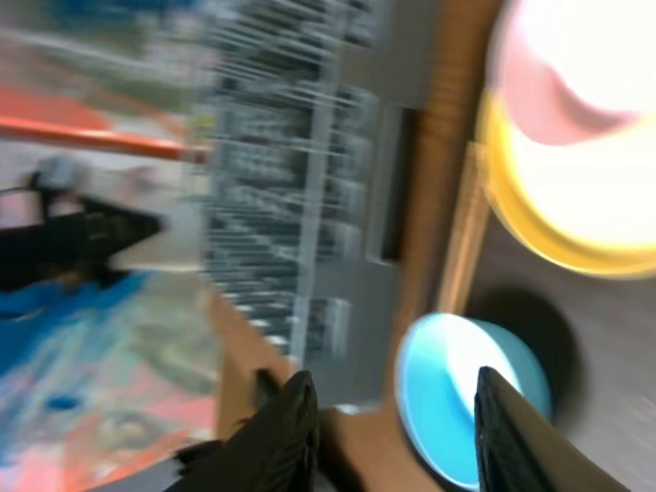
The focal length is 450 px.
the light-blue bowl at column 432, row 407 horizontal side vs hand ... right
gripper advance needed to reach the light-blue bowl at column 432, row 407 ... 20.2 centimetres
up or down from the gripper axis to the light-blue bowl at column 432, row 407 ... down
